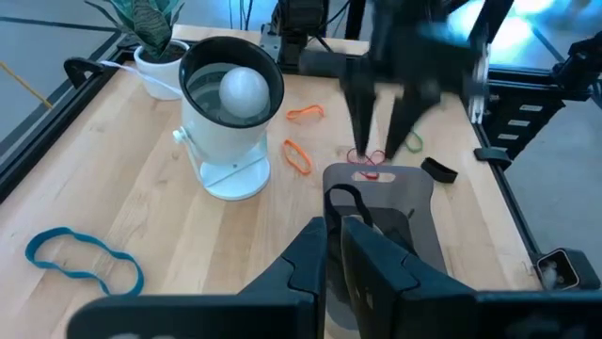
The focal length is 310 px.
| depth to the surface at (221, 45) (centimetres) | 33.5 |
| the surface at (403, 238) depth (centimetres) | 40.9 |
| the surface at (277, 56) camera distance (centimetres) | 64.1 |
